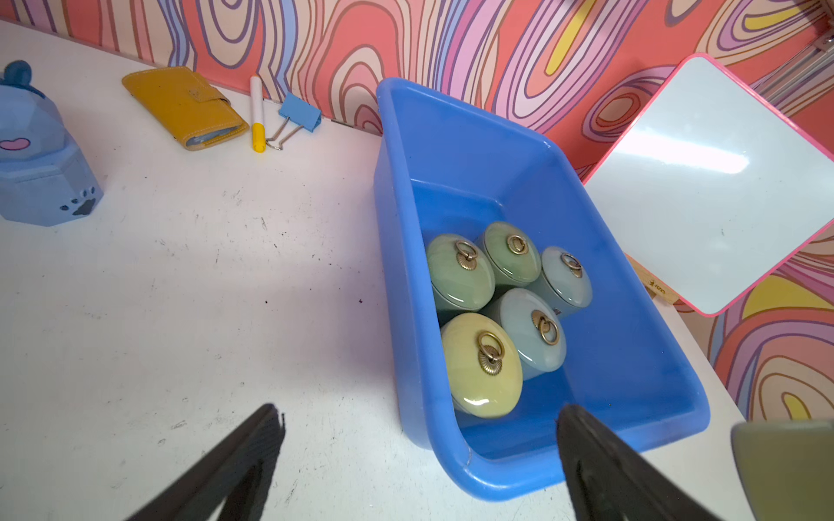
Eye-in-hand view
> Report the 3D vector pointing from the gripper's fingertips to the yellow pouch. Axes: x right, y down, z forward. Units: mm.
(-281, -227, 237)
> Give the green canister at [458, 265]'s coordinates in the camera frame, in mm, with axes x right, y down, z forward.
(38, 8, 274)
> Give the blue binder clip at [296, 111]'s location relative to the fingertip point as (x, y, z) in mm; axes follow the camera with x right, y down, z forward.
(-173, -244, 321)
